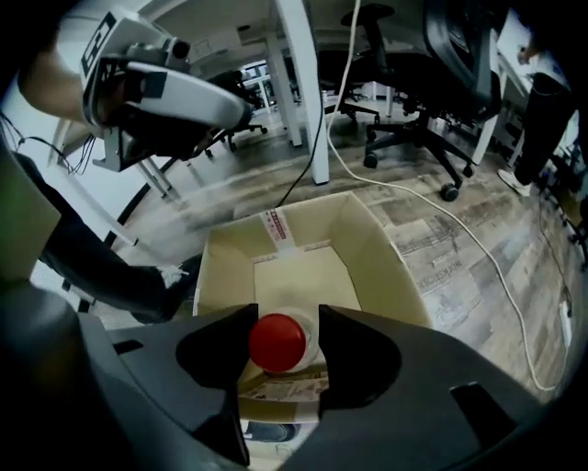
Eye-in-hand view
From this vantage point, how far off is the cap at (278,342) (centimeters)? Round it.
roughly 7 cm
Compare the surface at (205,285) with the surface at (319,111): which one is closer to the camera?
the surface at (205,285)
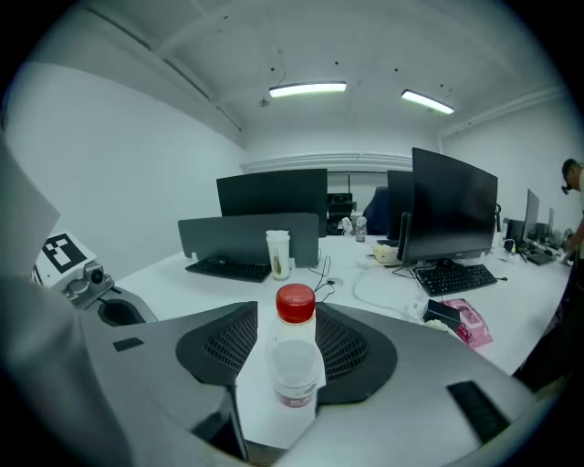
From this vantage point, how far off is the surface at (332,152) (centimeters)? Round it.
roughly 254 cm
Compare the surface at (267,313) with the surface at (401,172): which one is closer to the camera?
the surface at (267,313)
